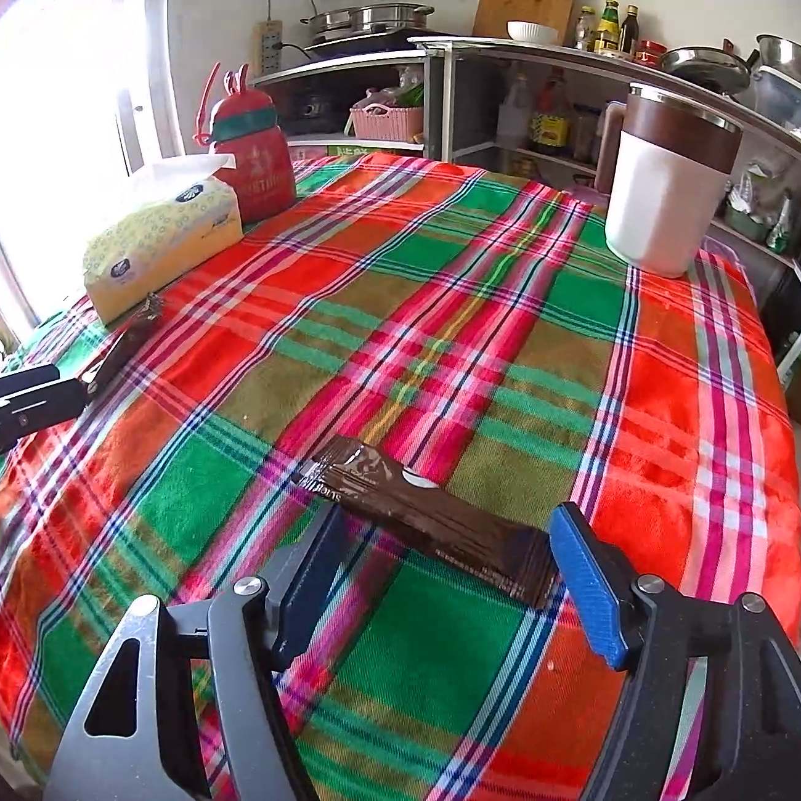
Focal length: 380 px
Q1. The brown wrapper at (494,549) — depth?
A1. roughly 11.0 cm

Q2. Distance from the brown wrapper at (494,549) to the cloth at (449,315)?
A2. roughly 11.9 cm

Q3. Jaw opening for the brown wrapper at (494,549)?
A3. roughly 2.1 cm

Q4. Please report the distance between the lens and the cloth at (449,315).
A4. roughly 18.6 cm

